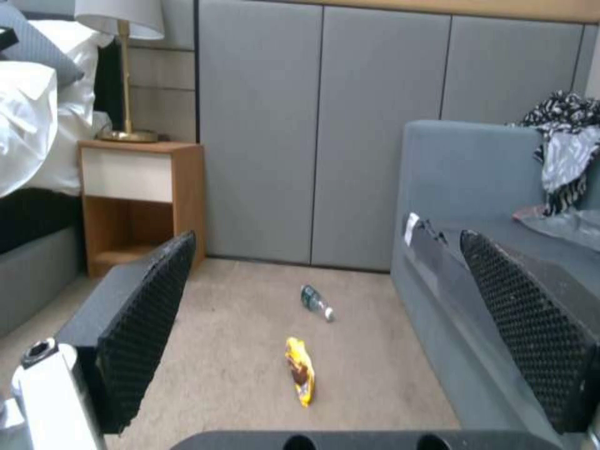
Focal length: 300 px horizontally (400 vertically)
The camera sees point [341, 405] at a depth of 0.73 m.
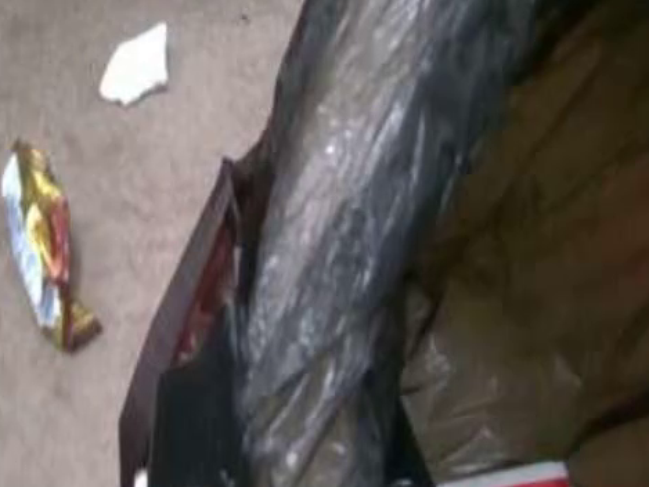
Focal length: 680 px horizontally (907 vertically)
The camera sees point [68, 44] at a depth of 0.80 m.
